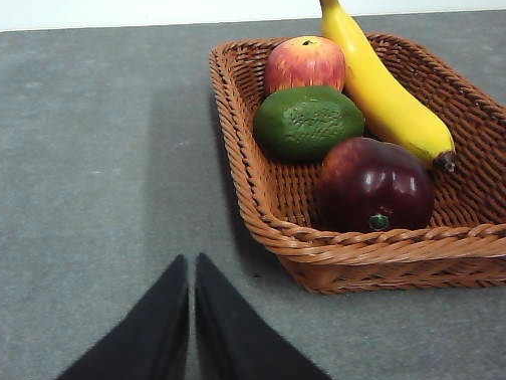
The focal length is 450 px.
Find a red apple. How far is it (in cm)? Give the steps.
Pixel: (305, 62)
Endpoints: (265, 66), (345, 62)
Size in pixels = √((345 - 265)² + (66 - 62)²) = 80 px
Physical size ≈ 6.5 cm
Depth = focal length · physical size / size in pixels = 450 · 6.5 / 80 = 36.6 cm
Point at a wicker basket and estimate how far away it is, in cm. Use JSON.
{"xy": [336, 253], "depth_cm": 20.8}
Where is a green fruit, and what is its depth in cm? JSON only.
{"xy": [308, 122], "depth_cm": 32.7}
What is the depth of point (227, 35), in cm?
65.2
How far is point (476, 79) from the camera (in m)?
0.500
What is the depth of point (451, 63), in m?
0.540
